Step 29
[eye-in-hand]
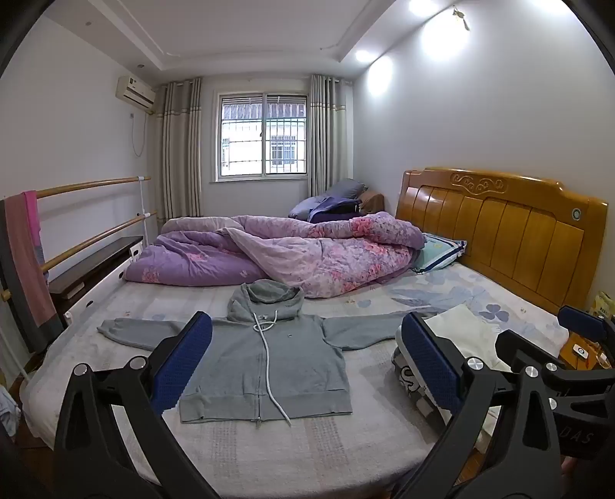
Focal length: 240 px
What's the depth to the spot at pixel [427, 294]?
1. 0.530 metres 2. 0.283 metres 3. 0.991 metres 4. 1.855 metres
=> 3.
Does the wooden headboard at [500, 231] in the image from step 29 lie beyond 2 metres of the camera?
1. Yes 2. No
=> 2.
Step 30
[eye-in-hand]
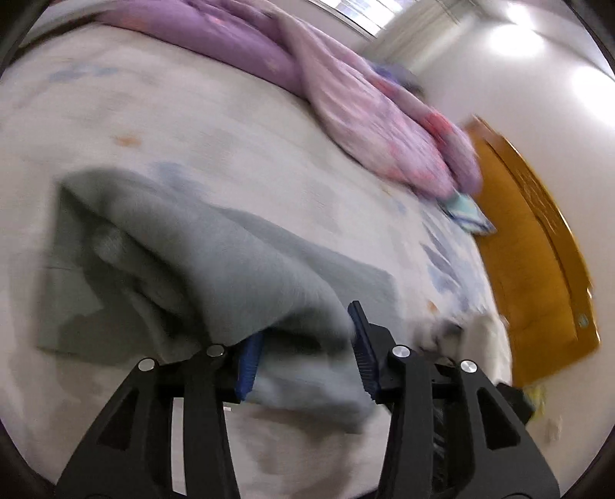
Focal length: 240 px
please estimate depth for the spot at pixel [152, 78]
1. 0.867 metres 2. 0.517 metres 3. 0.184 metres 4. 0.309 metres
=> 4.
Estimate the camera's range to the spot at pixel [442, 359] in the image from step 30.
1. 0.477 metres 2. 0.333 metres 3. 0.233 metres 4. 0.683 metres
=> 2.
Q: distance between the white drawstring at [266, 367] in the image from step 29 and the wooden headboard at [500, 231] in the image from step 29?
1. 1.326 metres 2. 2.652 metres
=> 1.
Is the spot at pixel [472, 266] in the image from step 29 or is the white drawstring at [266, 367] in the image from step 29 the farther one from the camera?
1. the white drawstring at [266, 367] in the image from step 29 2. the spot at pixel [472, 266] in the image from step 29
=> 2.
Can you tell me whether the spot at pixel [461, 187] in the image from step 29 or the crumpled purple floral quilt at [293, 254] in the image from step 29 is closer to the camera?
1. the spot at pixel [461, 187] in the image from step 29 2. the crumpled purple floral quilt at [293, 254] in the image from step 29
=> 2.
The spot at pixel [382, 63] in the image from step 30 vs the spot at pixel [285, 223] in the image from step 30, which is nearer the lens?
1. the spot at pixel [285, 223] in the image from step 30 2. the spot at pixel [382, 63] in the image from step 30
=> 1.
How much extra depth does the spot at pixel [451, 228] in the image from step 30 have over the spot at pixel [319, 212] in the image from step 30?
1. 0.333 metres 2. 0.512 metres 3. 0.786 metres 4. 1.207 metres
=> 2.
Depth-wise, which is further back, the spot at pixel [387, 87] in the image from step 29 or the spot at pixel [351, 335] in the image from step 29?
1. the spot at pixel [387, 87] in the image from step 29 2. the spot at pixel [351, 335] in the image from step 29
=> 1.
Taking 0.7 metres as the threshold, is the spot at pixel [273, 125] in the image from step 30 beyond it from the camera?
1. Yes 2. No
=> 2.
